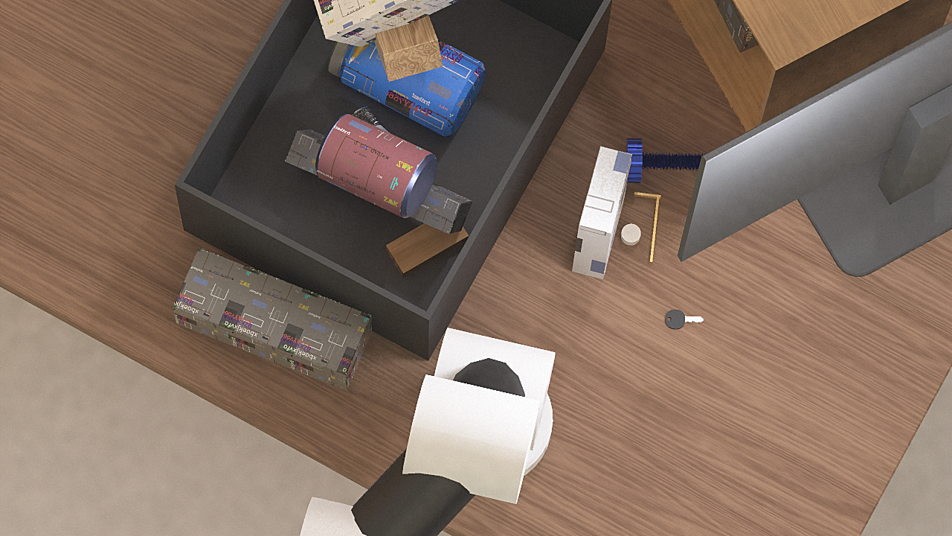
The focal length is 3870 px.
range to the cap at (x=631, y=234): 4.15 m.
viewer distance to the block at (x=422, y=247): 4.13 m.
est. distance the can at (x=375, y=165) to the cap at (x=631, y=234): 0.31 m.
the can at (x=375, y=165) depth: 4.02 m.
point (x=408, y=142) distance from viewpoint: 4.05 m.
